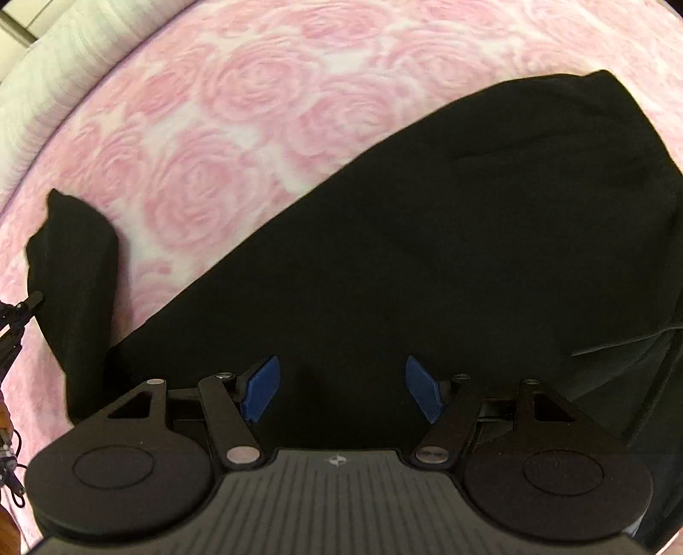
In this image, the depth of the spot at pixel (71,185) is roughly twenty-eight centimetres.
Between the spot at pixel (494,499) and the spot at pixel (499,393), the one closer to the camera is the spot at pixel (494,499).
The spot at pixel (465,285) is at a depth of sixteen centimetres.
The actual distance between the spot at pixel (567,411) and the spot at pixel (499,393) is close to two centimetres.
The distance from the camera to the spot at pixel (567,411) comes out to seven centimetres.
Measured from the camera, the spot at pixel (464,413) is eight centimetres away.
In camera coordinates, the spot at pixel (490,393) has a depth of nine centimetres.
